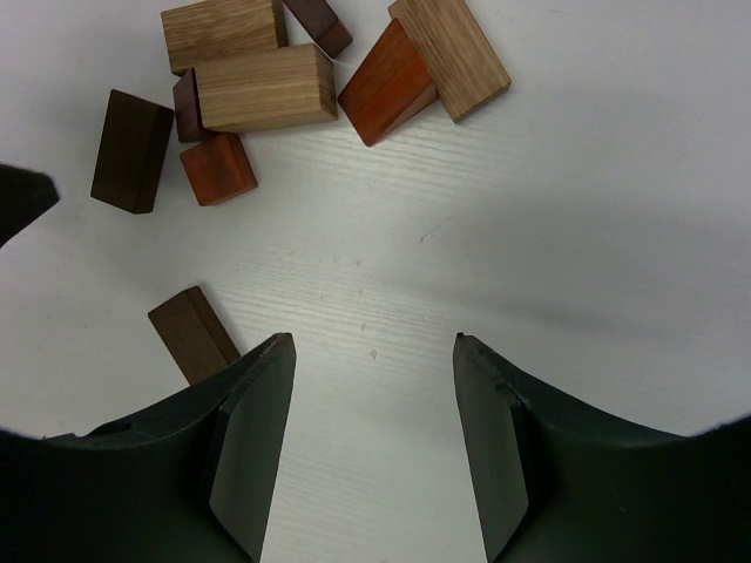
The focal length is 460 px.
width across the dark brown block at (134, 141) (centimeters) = 3.3
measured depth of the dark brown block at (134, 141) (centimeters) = 24.4
